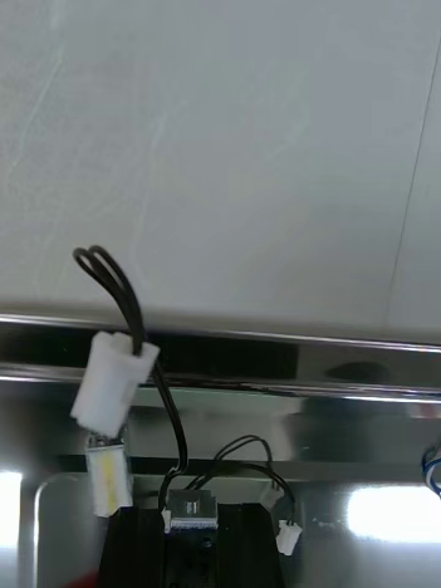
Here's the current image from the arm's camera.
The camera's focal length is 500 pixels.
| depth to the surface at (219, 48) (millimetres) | 124 |
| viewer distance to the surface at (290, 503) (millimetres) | 162 |
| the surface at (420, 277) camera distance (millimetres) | 149 |
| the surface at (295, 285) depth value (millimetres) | 143 |
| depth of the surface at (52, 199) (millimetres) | 128 |
